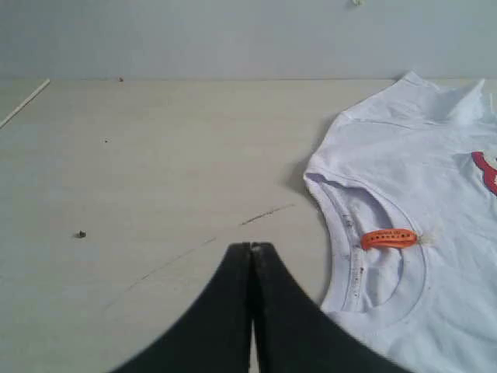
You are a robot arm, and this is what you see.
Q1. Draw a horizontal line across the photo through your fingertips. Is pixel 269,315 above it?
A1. no

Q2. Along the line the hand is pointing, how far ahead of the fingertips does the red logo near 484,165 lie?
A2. approximately 315 mm

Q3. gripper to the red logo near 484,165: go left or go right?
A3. right

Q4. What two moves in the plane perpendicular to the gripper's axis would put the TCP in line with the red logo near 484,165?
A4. 270 mm to the right / 79 mm down

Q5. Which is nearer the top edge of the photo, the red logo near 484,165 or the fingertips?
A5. the red logo near 484,165

